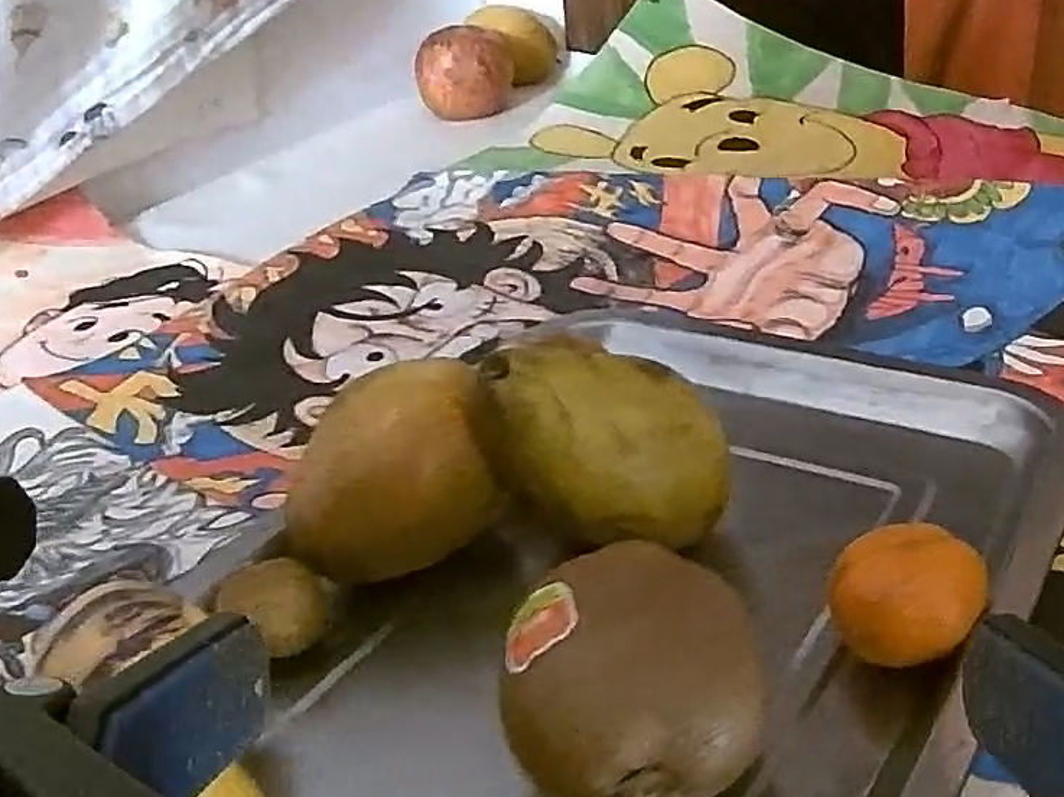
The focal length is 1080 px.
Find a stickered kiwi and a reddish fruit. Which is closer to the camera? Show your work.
Stickered kiwi: at (633, 677), depth ≈ 19.8 cm
Reddish fruit: at (462, 71), depth ≈ 65.0 cm
Comparison: 19.8 < 65.0
Closer: stickered kiwi
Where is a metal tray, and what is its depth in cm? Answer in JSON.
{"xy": [892, 439], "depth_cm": 33.4}
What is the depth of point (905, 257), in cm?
40.9
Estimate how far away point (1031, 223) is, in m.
0.394
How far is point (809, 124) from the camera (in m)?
0.615
